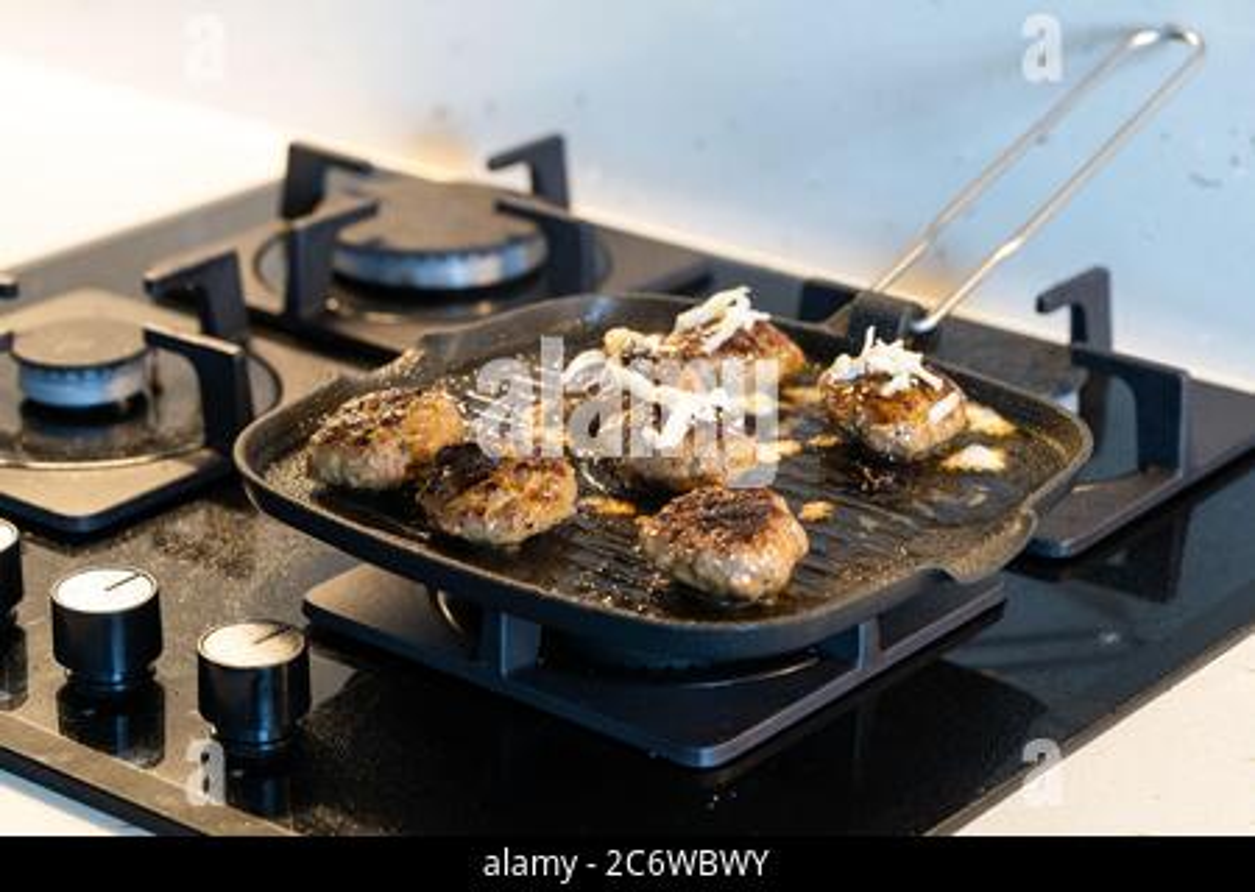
- straight-line distance the stove trivet @ 645,695 to the shredded cheese @ 885,366 (meters): 0.2
- depth reading for the stove trivet @ 645,695 (meters): 1.5
- distance between the browned meatball @ 726,542 and the burner cap @ 439,238 (meters): 0.5
- depth of the burner cap @ 439,238 (meters): 1.9
- pixel 824,408 z distance from camera (meters): 1.6
- distance pixel 785,433 to pixel 628,165 (meters): 0.4
- the browned meatball @ 726,542 depth (from camera) (meters): 1.4
